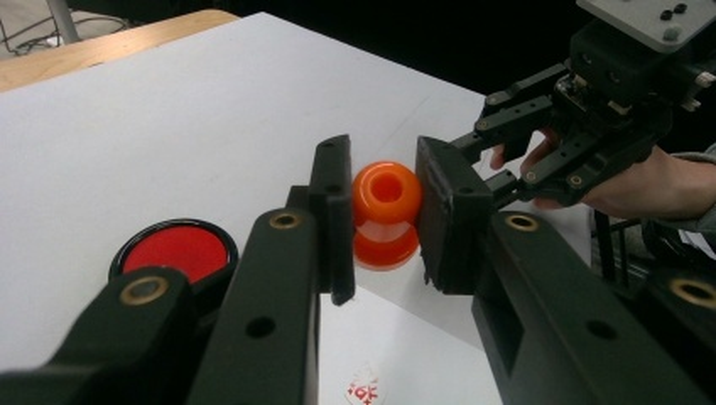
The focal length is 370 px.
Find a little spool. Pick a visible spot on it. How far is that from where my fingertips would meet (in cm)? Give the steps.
Where the fingertips would meet: pixel (374, 186), depth ~ 10.8 cm
Little spool: pixel (385, 184), depth ~ 9.8 cm
Forward = object depth - fingertip depth = 9.8 - 10.8 = -1.0 cm
Right of the fingertips ~ 0.3 cm
Down from the fingertips ~ 0.0 cm
Total distance = sqrt(forward**2 + right**2 + down**2) = sqrt((-1.0)**2 + 0.3**2 + 0.0**2) = 1.0 cm
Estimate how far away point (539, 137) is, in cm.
42.0
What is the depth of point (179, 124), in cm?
32.6
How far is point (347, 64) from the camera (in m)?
0.472
